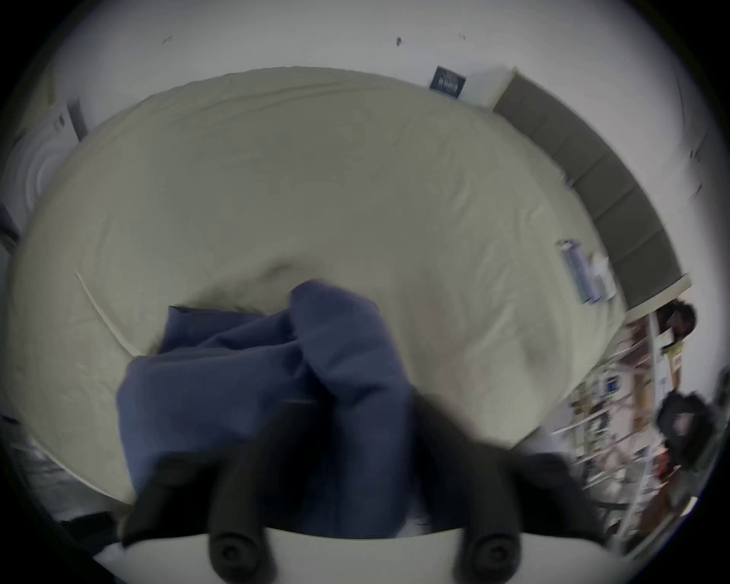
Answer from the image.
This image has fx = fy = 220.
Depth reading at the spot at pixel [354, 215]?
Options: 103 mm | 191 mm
191 mm
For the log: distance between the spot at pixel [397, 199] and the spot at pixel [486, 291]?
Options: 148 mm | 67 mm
148 mm
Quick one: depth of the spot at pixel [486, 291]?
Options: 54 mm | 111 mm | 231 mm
231 mm
